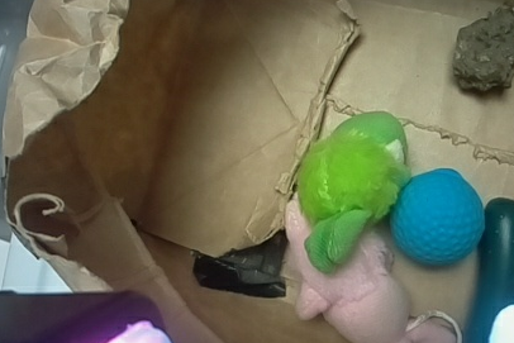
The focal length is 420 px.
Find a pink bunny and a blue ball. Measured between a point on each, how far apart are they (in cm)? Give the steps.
Pink bunny: at (362, 298), depth ≈ 17.5 cm
Blue ball: at (438, 219), depth ≈ 17.0 cm
Offset in the image plane ≈ 4.5 cm
Depth offset = 17.5 - 17.0 = 0.5 cm
Total distance = sqrt(offset in the image plane^2 + depth offset^2) = sqrt(4.5^2 + 0.5^2) = 4.5 cm
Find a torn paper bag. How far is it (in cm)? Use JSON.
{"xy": [231, 76], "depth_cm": 23.0}
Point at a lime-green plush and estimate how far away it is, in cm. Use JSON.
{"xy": [348, 184], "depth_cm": 16.0}
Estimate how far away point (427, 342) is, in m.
0.191
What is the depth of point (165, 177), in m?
0.230
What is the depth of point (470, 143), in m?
0.206
